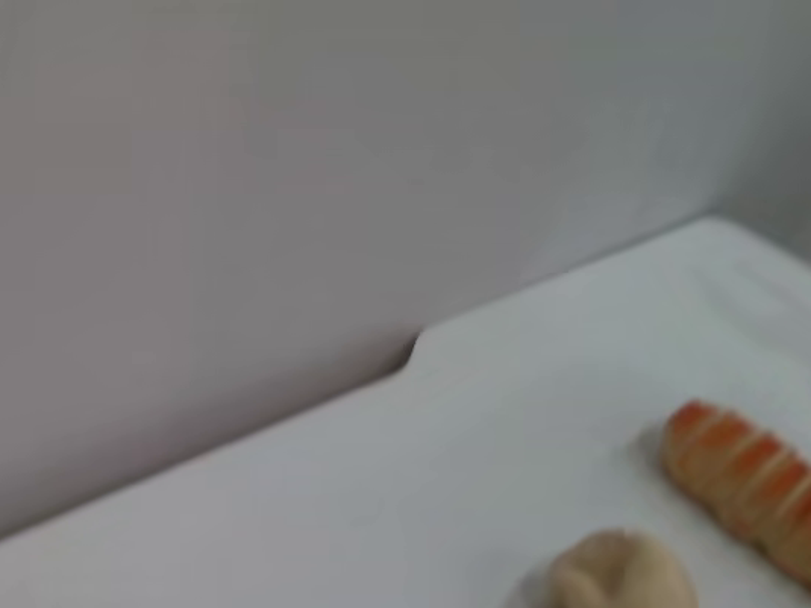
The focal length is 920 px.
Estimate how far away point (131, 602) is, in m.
0.372
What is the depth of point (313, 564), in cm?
40.5
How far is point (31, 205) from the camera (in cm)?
32.4
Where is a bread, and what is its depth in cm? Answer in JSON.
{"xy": [748, 484], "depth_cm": 45.7}
